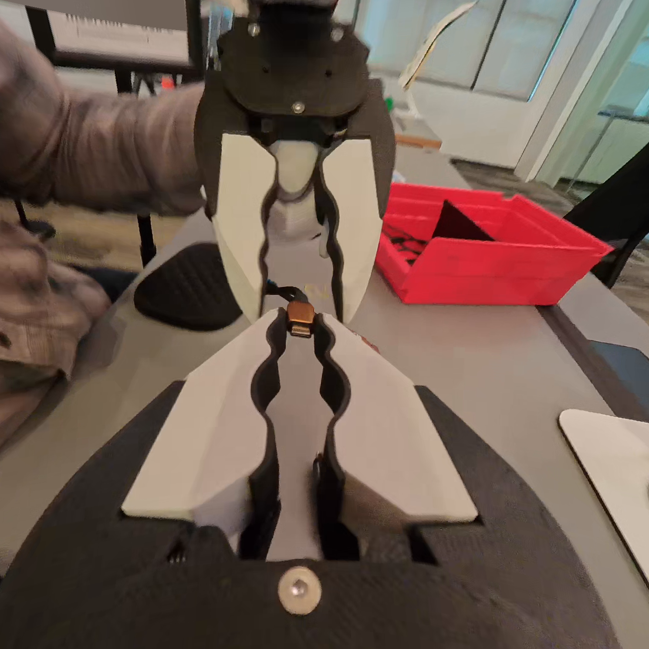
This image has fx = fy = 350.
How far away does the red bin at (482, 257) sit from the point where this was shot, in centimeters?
47.3
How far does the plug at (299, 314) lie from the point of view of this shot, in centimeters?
14.1
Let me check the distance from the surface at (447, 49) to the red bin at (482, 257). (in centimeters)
504.6
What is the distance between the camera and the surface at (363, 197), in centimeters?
18.1
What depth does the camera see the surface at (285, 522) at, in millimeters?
239
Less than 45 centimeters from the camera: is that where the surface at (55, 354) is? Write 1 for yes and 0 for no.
1
